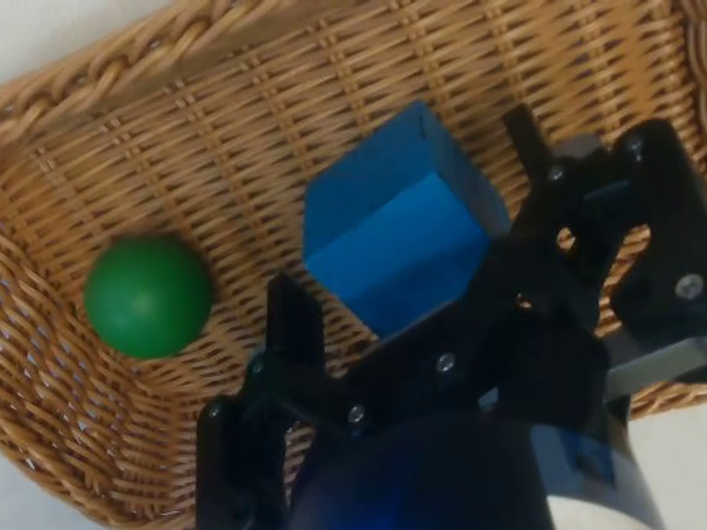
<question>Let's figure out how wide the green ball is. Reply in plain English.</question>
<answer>roughly 4.3 cm</answer>
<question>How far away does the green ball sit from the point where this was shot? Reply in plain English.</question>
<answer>Looks like 25.3 cm.</answer>
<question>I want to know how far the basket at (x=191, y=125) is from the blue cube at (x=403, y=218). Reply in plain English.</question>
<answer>The distance is about 8.8 cm.</answer>
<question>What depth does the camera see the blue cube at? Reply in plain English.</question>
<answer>Looks like 21.1 cm.</answer>
